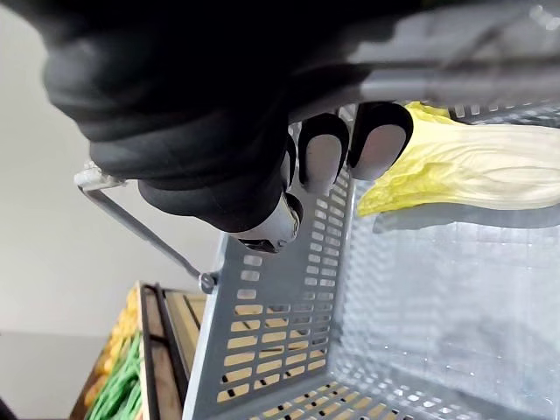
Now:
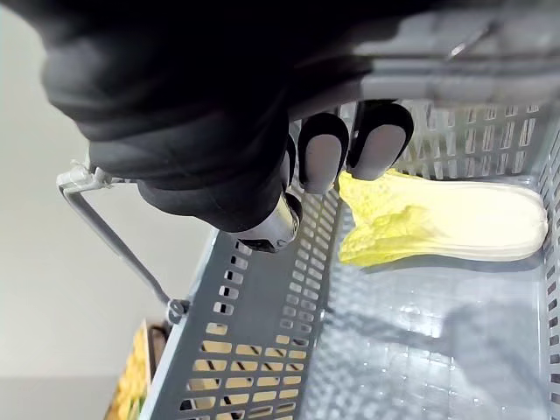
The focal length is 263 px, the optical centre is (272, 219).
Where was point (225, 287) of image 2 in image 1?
hidden
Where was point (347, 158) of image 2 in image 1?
on the gripper
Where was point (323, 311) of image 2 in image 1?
hidden
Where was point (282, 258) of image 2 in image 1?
hidden
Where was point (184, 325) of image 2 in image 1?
moved
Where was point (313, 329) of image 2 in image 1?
hidden
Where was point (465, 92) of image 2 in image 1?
on the gripper
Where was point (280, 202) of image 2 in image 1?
on the gripper
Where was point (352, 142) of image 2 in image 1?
on the gripper
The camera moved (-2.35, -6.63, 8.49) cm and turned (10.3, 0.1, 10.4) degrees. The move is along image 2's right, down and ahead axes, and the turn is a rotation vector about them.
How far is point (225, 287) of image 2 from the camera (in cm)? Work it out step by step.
Same point in image 1: hidden, so can't triangulate
Estimated depth: about 21.5 cm
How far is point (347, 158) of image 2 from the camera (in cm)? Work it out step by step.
Same point in image 1: it moves with the camera, so can't triangulate
Estimated depth: about 11.0 cm
